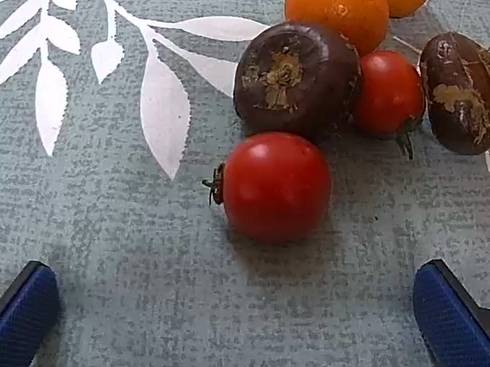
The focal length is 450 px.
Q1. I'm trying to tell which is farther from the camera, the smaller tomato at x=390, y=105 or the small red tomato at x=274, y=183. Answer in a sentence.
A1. That would be the smaller tomato.

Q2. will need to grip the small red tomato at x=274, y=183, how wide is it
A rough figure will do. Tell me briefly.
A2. Maybe 3 cm.

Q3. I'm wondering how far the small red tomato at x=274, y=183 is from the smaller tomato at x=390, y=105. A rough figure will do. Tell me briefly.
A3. About 5 cm, straight-line.

